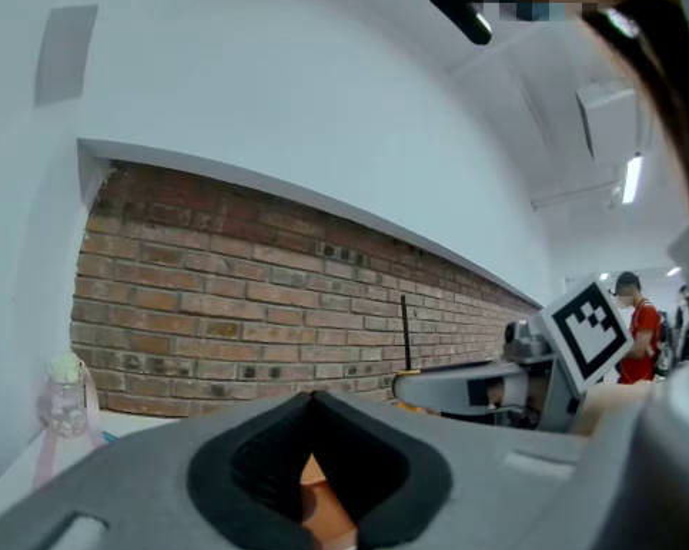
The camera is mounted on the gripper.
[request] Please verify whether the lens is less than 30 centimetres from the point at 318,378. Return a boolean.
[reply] False
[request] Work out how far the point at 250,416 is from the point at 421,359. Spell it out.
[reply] One hundred six centimetres
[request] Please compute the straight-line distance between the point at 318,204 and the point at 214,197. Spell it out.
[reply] Thirty-one centimetres
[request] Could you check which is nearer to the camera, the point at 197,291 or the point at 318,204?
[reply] The point at 197,291
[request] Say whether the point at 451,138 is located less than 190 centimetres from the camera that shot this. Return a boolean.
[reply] True
